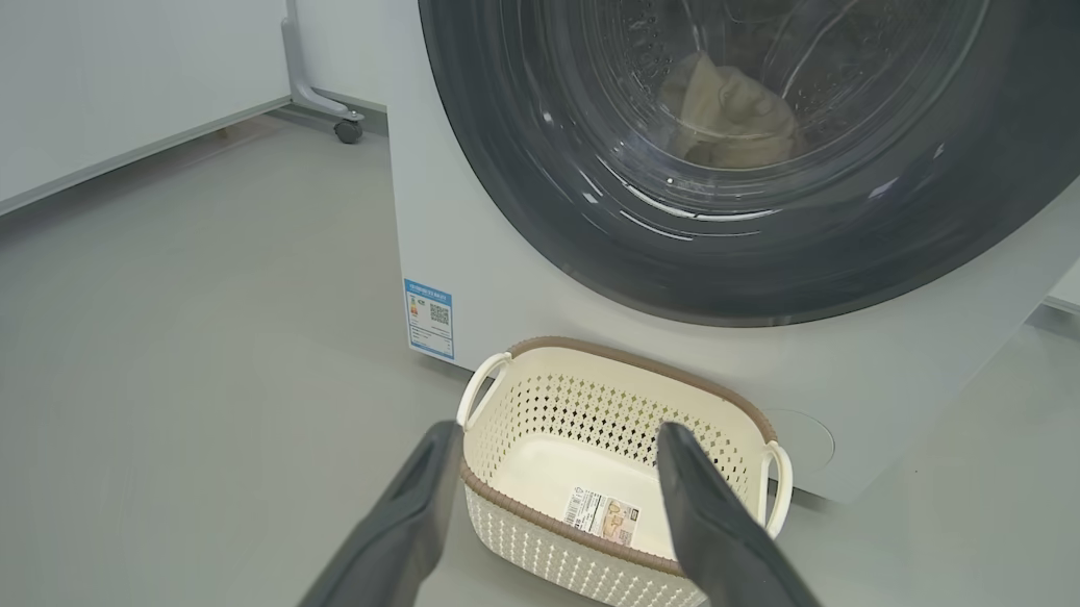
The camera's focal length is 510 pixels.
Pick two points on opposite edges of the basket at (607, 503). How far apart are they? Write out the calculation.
Physical span ≈ 24.1 cm
Edges: (577, 592), (656, 362)
Apparent span = √((656 - 577)² + (592 - 362)²) = 243 px
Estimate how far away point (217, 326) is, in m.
0.708
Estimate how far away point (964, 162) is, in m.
0.316
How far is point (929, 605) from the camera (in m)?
0.528
